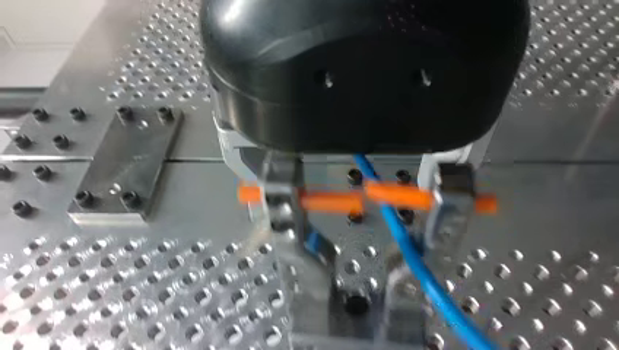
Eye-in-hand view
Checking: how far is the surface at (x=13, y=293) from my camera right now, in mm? I'd estimate 249 mm.
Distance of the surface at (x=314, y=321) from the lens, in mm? Its depth is about 99 mm.
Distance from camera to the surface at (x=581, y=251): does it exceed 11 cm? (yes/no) yes
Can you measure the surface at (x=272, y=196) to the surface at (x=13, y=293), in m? Best guess: 0.247 m.
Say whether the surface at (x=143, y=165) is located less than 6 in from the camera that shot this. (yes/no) no
